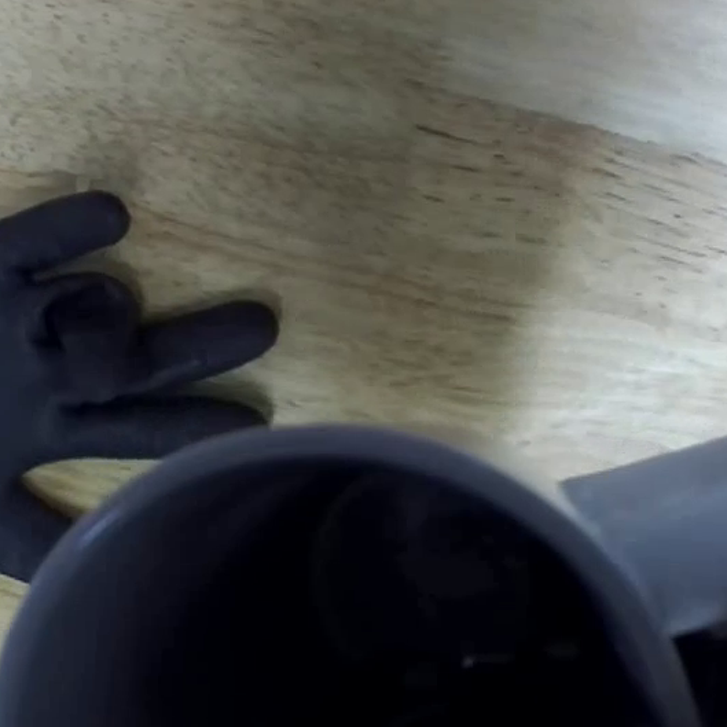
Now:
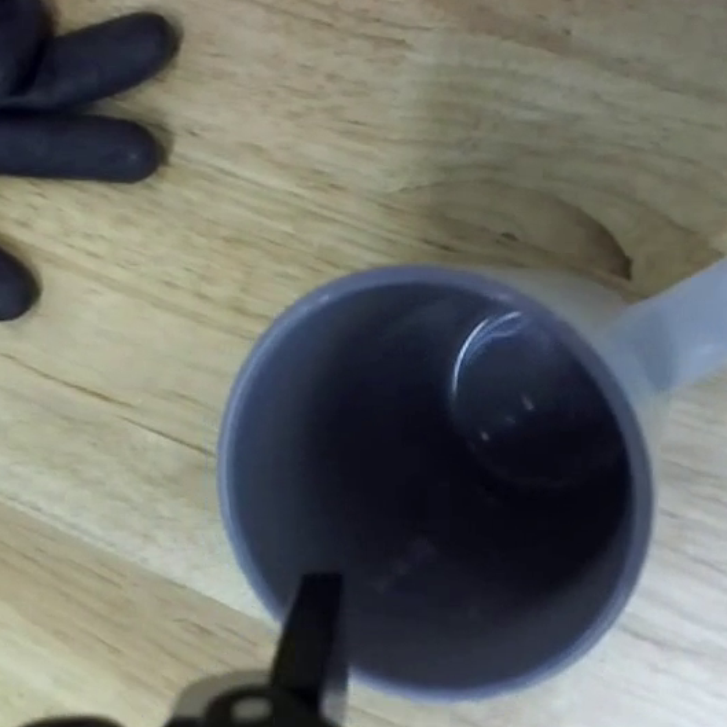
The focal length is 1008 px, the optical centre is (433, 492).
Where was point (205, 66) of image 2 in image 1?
[305, 343]
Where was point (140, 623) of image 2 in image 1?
out of view
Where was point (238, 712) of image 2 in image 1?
on the gripper
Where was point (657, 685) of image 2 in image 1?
out of view
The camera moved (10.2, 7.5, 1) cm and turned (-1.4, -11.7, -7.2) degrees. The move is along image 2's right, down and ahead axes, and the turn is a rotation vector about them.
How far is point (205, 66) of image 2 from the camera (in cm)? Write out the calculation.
Same point in image 1: (305, 343)
Lens distortion: small
Corrected for the turn = (305, 343) rotated by (1.4, 11.7, 7.2) degrees = (532, 316)
Shift in x = 532 - 205 = 327 px
Pixels from centre = 532 - 433 = 99 px
Depth = (focal length * move right - pixels from centre * move ahead) / shift = (1008 * 10.2 - 99 * 1) / 327 = (10281.6 - 99) / 327 = 10182.6 / 327 = 31.1 cm
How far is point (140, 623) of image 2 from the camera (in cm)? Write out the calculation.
Same point in image 1: out of view, so can't triangulate
Depth ≈ 37.5 cm
